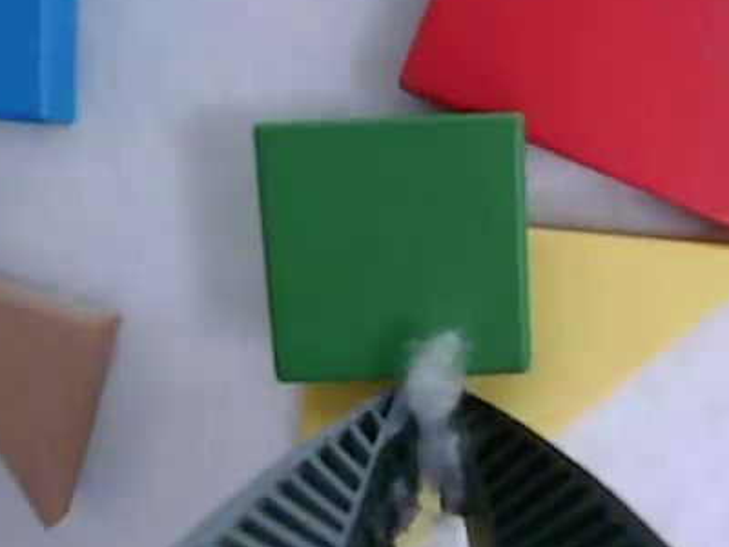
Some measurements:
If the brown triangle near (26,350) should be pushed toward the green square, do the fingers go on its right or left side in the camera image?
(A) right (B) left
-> (B)
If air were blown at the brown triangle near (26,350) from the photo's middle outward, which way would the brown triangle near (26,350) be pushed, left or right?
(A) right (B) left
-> (B)
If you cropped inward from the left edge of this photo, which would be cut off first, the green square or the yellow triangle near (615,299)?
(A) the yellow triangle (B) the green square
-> (B)
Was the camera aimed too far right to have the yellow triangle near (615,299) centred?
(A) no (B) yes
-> (A)
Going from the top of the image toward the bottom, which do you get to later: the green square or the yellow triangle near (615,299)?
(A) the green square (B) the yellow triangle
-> (B)
